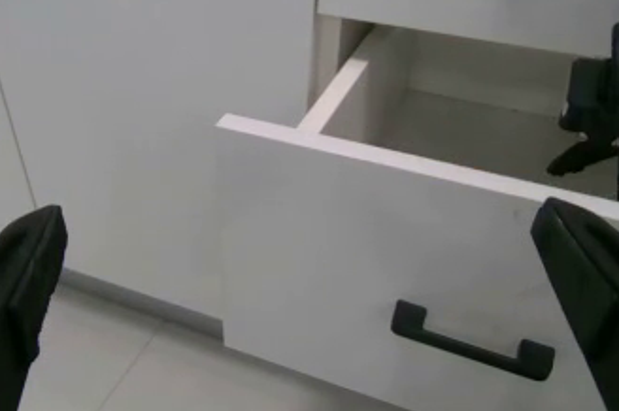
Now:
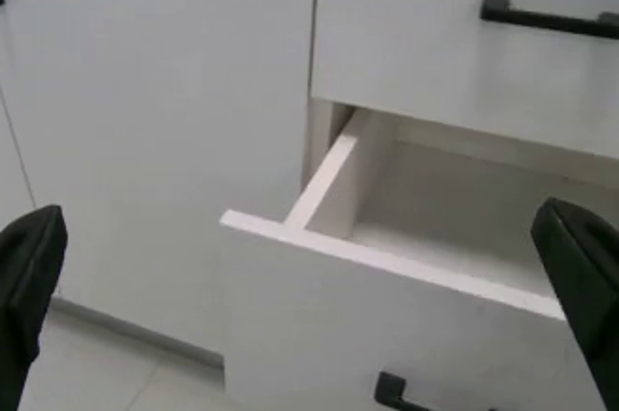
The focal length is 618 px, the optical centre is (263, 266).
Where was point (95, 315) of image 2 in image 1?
[88, 283]
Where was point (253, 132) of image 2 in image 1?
[255, 60]
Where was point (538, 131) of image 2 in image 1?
[570, 39]
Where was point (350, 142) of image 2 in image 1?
[360, 65]
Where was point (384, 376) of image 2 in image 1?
[401, 305]
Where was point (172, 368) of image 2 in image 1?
[169, 337]
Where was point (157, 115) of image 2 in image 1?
[151, 46]
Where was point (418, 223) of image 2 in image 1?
hidden
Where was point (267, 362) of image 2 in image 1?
[269, 296]
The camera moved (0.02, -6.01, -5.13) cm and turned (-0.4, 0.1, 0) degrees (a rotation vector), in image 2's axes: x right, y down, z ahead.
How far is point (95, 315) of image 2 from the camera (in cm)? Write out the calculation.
Match in image 1: (88, 283)
Lens distortion: small
Without the rotation = (88, 283) rotated by (0.4, -0.1, 0) degrees = (87, 279)
Disparity in y = 279 - 315 = -36 px
Pixels from centre = 279 - 266 = 13 px
Depth = (focal length * move down - pixels from centre * move ahead) / disparity = (618 * (-6.01) - 13 * (-5.13)) / (-36) = (-3714.18 - (-66.69)) / (-36) = -3647.49 / (-36) = 101.3 cm
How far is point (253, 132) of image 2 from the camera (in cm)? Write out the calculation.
Match in image 1: (255, 60)
Lens distortion: small
Without the rotation = (255, 60) rotated by (0.4, -0.1, 0) degrees = (254, 55)
Disparity in y = 55 - 132 = -77 px
Pixels from centre = 55 - 266 = -211 px
Depth = (focal length * move down - pixels from centre * move ahead) / disparity = (618 * (-6.01) - (-211) * (-5.13)) / (-77) = (-3714.18 - 1082.43) / (-77) = -4796.61 / (-77) = 62.3 cm
